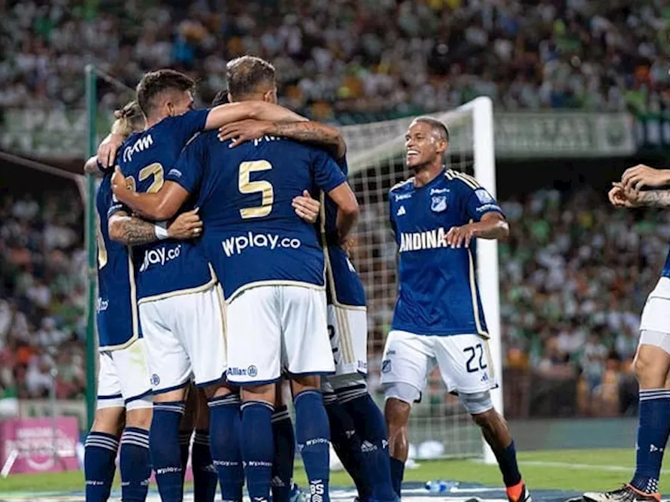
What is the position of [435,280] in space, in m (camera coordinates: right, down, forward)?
(0.65, 0.19, 19.15)

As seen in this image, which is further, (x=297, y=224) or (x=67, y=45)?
(x=67, y=45)

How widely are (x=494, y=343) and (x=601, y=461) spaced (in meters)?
2.33

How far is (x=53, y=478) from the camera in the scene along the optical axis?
1198 inches

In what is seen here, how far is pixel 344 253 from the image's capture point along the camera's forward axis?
1695 cm

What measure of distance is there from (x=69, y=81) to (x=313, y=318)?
3839cm

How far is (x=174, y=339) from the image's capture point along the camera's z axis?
1573 cm

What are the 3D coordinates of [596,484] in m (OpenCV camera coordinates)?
(2.09, 1.87, 23.71)

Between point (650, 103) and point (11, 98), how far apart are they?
14276mm

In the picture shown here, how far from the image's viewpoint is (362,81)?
2278 inches

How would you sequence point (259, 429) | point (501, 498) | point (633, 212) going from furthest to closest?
1. point (633, 212)
2. point (501, 498)
3. point (259, 429)

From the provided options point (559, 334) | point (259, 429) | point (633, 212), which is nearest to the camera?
point (259, 429)

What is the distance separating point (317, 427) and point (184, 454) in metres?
1.96

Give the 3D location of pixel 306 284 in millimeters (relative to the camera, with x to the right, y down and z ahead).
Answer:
(-148, 173, 15378)

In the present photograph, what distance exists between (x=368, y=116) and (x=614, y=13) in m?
11.5

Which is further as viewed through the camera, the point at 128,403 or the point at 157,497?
the point at 157,497

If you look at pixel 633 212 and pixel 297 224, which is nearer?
pixel 297 224

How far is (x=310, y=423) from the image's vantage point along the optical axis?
15330mm

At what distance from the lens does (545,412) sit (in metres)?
41.5

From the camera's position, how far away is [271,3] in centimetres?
6052

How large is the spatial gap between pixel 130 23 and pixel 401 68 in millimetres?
5471

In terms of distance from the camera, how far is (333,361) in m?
15.7

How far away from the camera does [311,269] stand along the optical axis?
15.5 meters
